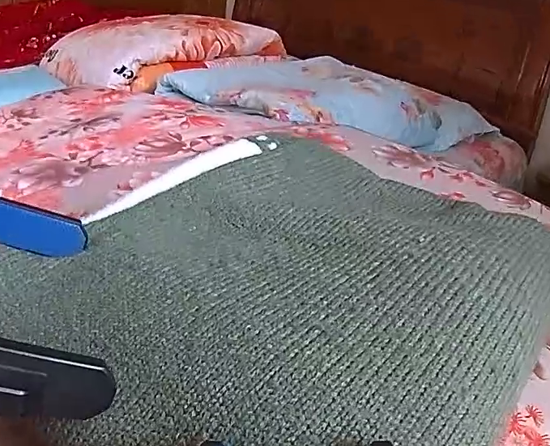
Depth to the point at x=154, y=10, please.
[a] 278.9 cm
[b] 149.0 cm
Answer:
a
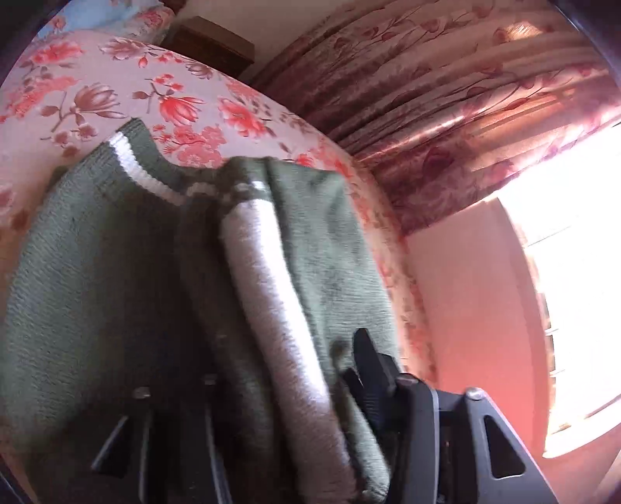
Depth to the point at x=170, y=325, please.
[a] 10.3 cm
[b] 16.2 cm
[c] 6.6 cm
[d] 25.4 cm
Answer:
a
